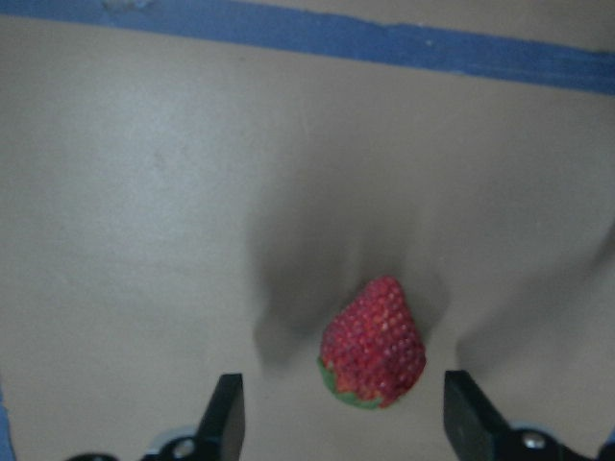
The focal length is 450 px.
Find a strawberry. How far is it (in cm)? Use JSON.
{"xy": [372, 360], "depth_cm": 12.6}
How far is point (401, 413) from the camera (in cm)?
16.7
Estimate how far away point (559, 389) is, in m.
0.158
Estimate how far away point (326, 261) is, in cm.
14.0
